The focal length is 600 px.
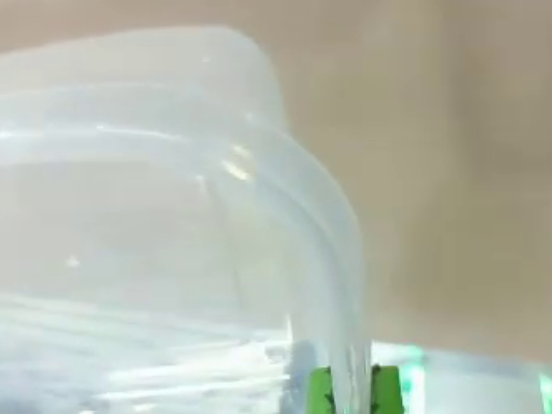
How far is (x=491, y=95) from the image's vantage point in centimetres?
33.8

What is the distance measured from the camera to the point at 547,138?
0.34 metres

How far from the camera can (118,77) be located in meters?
0.36

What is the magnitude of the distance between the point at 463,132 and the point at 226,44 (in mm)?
150

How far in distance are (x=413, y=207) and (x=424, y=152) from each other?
39 millimetres

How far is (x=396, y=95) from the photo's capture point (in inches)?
13.74

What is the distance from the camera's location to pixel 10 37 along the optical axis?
37.2cm

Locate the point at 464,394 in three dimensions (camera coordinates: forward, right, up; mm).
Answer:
(536, 178, -177)

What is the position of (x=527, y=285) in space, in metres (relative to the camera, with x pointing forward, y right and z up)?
(0.394, 0.175, -0.052)

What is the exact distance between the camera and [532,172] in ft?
1.16

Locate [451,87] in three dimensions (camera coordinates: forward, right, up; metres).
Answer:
(0.340, 0.101, 0.072)

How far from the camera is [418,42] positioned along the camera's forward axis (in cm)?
33.2

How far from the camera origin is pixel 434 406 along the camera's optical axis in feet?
1.80

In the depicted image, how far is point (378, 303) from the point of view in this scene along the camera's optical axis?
1.393 ft

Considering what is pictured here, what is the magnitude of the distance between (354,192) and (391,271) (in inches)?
2.61
